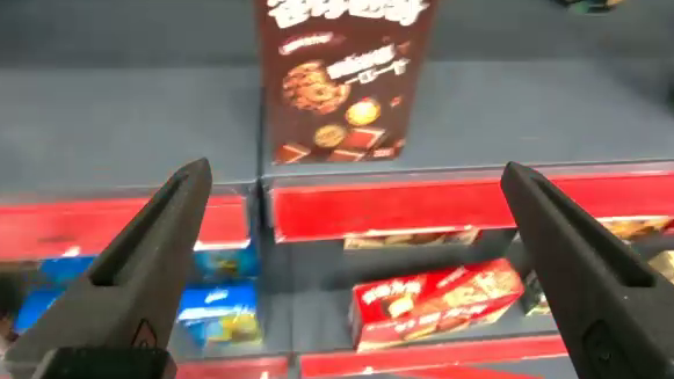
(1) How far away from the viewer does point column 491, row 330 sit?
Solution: approx. 59 centimeters
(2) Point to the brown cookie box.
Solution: column 347, row 63
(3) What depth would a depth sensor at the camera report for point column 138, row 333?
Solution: approx. 8 centimeters
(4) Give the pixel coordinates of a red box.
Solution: column 439, row 306
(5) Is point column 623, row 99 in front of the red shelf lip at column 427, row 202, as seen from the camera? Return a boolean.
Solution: false
